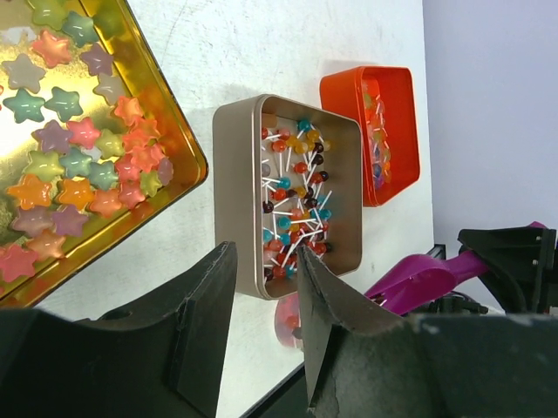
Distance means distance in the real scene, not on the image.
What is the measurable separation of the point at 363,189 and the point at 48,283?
1.188 feet

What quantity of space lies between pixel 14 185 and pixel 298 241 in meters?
0.27

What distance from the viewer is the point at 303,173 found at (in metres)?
0.42

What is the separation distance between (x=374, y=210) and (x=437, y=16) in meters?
0.52

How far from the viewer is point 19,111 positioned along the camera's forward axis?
20.3cm

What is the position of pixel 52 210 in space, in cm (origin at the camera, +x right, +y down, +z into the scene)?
(-14.3, -0.2, 21.6)

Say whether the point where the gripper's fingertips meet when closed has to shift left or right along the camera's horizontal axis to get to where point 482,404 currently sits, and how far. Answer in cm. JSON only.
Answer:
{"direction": "right", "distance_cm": 2.2}

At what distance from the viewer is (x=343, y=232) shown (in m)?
0.44

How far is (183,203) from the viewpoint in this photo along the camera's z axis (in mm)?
298

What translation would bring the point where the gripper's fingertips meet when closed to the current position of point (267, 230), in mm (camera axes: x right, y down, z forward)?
(-6, 1, 216)

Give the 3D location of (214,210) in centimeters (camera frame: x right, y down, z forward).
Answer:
(-5.9, -0.2, 32.4)

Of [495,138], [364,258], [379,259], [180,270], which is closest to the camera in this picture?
[180,270]

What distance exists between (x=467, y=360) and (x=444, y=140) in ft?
2.95

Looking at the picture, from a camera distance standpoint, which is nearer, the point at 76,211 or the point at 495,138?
the point at 76,211

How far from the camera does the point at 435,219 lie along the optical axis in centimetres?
87.6

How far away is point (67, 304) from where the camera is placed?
0.23 meters

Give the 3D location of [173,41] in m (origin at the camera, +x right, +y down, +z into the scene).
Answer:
(-0.087, -0.144, 0.285)

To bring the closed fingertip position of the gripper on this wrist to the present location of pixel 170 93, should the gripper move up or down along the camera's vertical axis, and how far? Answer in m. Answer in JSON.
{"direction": "up", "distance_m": 0.097}

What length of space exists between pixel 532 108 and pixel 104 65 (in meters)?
0.81

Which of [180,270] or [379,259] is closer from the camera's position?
[180,270]

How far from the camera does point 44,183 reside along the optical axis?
213 millimetres

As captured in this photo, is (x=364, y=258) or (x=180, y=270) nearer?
(x=180, y=270)

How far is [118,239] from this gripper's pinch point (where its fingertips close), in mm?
105

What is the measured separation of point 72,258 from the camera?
220 millimetres

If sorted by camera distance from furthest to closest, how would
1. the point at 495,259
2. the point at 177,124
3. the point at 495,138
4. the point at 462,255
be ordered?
the point at 495,138 > the point at 462,255 > the point at 495,259 > the point at 177,124

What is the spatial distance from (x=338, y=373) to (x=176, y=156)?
0.24 metres

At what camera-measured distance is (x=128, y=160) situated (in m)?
0.25
